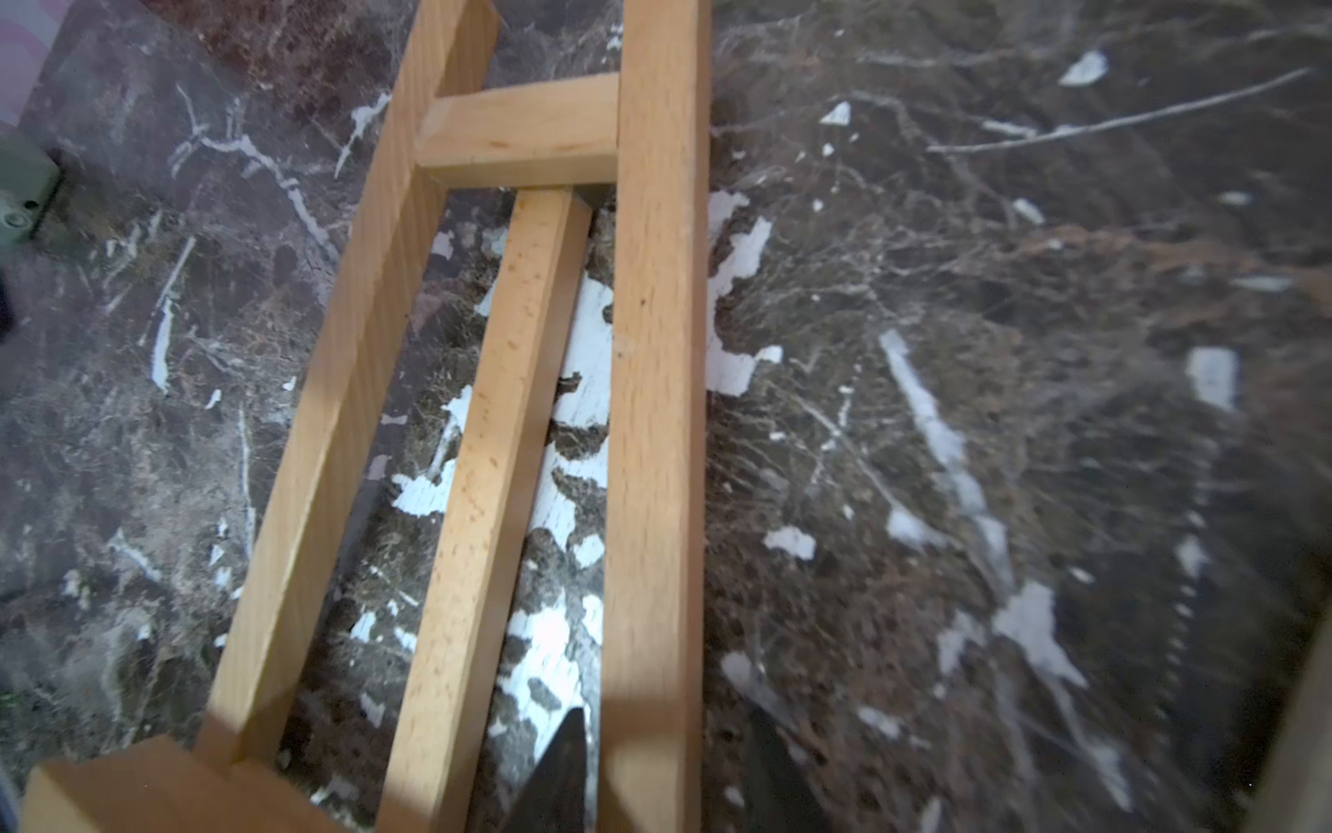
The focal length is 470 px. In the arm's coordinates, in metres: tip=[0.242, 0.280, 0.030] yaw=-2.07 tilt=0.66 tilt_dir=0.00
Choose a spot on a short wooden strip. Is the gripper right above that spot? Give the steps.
Short wooden strip: pixel (534, 134)
Where the gripper would land: (663, 683)
Offset right in the image ≈ -0.035 m
Offset up in the image ≈ 0.118 m
Image right, in the arm's axes = (cos(yaw), sin(yaw)) = (cos(-2.07), sin(-2.07)) = (-0.479, -0.878)
Image up, in the arm's axes = (-sin(yaw), cos(yaw)) = (0.878, -0.479)
Move = offset right × image right + offset up × image up = -0.035 × (-0.479, -0.878) + 0.118 × (0.878, -0.479) = (0.120, -0.026) m
New position = tip + move = (0.242, 0.280) + (0.120, -0.026) = (0.362, 0.254) m
Length of the move = √(0.120² + (-0.026)²) = 0.123 m
Lined up (within 0.02 m)? 0.123 ≥ 0.02, so no
